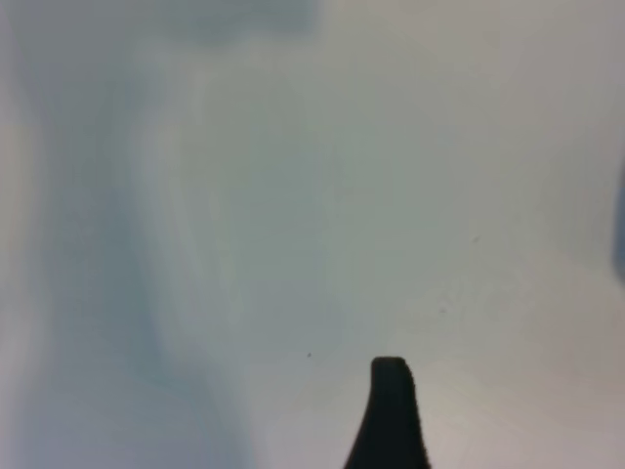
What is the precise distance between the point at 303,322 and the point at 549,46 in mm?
247

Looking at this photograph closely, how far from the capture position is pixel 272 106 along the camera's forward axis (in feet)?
1.078

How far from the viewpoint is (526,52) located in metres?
0.333

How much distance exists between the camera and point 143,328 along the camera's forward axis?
344 millimetres

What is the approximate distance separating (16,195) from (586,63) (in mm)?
381

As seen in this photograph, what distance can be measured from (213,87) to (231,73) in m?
0.015

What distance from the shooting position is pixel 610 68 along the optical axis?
1.108 feet

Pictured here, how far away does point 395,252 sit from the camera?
349mm

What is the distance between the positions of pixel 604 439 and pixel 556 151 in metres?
0.219

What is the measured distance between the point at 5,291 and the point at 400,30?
308mm

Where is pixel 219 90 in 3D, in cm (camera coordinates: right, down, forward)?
(-6.4, -8.4, 32.5)

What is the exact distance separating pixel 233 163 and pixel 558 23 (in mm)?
230

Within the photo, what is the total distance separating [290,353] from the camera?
35.4 centimetres

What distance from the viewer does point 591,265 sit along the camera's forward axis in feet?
1.177

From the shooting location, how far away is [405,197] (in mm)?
343

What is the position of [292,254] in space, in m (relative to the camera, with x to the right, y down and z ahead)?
(-0.018, 0.023, 0.344)

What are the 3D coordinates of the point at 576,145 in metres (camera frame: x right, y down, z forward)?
(0.175, -0.052, 0.345)

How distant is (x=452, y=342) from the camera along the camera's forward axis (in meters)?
0.361
